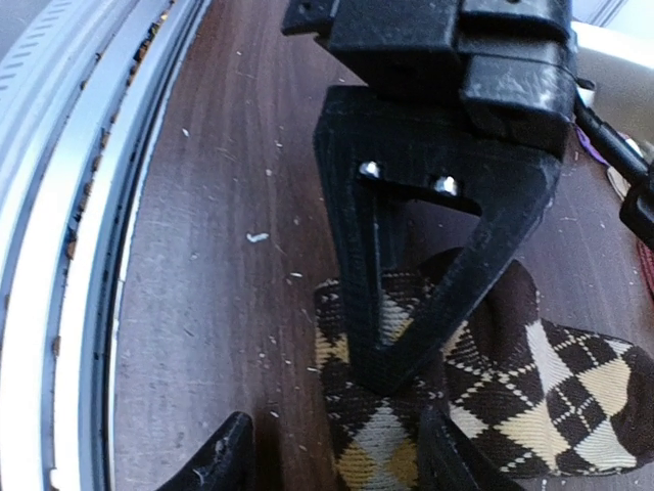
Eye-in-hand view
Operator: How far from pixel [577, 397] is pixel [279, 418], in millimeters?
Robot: 138 millimeters
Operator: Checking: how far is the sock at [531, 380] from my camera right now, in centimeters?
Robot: 10.9 centimeters
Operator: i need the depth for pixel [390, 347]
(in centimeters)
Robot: 9.4 centimeters
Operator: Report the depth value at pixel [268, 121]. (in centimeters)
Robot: 16.2 centimeters
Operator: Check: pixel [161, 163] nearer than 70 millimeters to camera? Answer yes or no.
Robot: no
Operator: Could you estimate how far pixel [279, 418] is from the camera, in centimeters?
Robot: 10.9 centimeters
